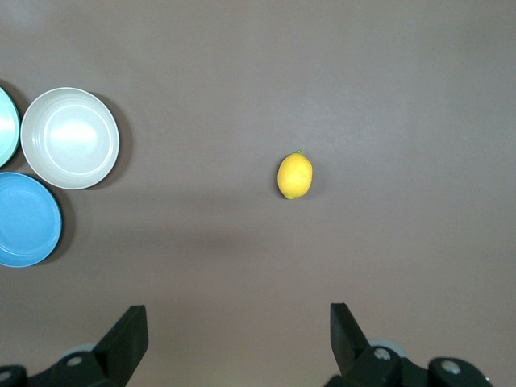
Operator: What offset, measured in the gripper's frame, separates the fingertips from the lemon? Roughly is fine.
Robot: The move is 3 inches right, 2 inches up and 16 inches forward.
